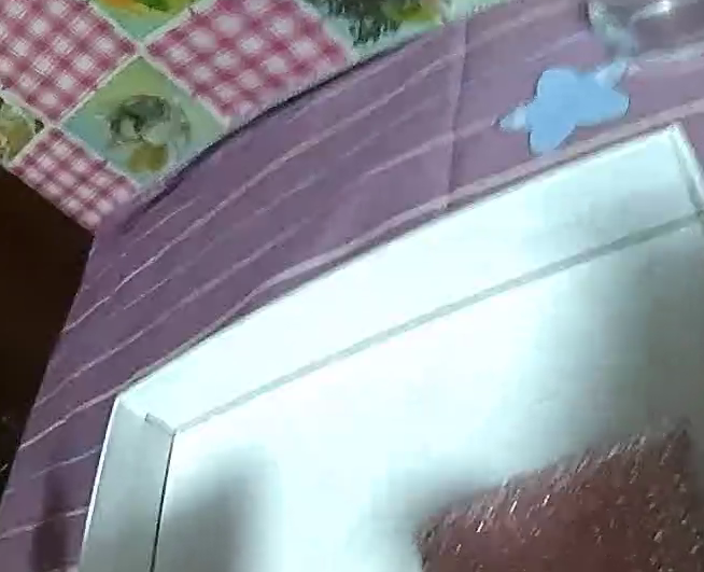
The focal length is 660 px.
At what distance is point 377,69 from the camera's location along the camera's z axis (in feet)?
1.457

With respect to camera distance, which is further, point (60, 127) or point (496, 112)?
point (60, 127)

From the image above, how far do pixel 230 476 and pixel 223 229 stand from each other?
0.214 meters

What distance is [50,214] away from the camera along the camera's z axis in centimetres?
67.7

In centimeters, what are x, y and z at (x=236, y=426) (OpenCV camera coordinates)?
(-5.5, 6.2, 30.1)

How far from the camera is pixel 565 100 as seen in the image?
286 mm

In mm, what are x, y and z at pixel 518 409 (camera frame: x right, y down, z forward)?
(52, 38, 199)

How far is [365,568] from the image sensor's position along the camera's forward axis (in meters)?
0.204

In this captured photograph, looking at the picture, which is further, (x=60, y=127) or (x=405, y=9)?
(x=60, y=127)

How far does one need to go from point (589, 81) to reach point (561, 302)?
13.0 centimetres

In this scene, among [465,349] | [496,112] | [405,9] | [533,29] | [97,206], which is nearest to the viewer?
[465,349]

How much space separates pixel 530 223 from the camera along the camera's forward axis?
0.695 feet

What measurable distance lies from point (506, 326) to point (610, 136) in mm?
96

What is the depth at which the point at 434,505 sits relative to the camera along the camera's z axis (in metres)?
0.199

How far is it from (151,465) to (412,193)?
0.181 metres

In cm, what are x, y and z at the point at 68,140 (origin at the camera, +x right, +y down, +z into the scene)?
(-26.2, -14.1, 55.7)

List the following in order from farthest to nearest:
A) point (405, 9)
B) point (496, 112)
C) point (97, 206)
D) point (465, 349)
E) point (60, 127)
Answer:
1. point (97, 206)
2. point (60, 127)
3. point (405, 9)
4. point (496, 112)
5. point (465, 349)

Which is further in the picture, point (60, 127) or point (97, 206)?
point (97, 206)

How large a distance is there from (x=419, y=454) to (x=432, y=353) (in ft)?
0.130

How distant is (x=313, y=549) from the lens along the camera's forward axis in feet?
0.737

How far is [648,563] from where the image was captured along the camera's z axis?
0.121 metres

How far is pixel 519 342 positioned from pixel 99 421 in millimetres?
330

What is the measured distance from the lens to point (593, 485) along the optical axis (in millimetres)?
145
